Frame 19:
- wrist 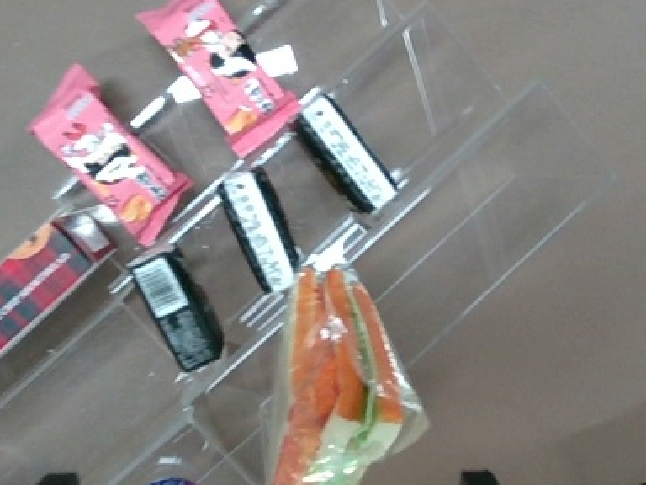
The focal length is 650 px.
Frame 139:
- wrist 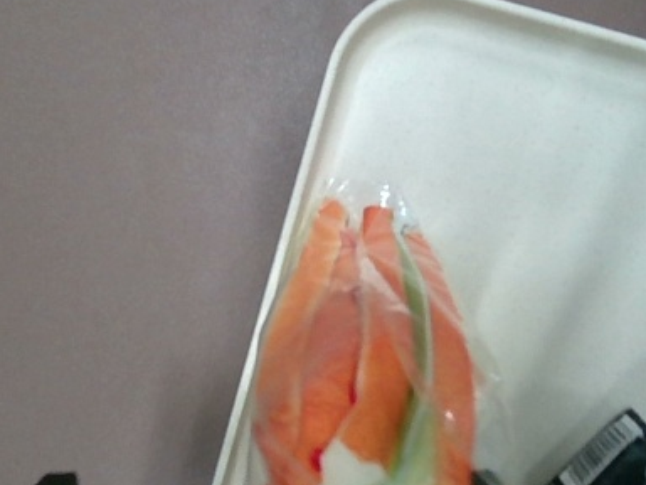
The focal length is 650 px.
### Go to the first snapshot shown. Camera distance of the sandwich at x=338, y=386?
From where the picture was taken, the sandwich at x=338, y=386 is about 29.3cm away.

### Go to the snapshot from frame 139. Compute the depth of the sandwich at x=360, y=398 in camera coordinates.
The sandwich at x=360, y=398 lies at roughly 14.3cm from the camera.

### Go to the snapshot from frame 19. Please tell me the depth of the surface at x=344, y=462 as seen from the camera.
The estimated depth of the surface at x=344, y=462 from the camera is 30.3cm.

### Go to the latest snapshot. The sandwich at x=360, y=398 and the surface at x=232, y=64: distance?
A straight line from the sandwich at x=360, y=398 to the surface at x=232, y=64 would be 13.5cm long.

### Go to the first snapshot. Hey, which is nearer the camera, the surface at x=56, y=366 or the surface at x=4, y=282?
Looking at the surface at x=56, y=366 and the surface at x=4, y=282, the camera sits closer to the surface at x=4, y=282.

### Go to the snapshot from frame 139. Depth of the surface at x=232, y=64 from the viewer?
From where the picture was taken, the surface at x=232, y=64 is about 22.8cm away.

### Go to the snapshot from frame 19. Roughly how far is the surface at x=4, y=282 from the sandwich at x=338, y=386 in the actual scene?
The distance from the surface at x=4, y=282 to the sandwich at x=338, y=386 is 23.5cm.

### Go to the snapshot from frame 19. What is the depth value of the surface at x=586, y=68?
Looking through the camera, the surface at x=586, y=68 is about 54.0cm away.

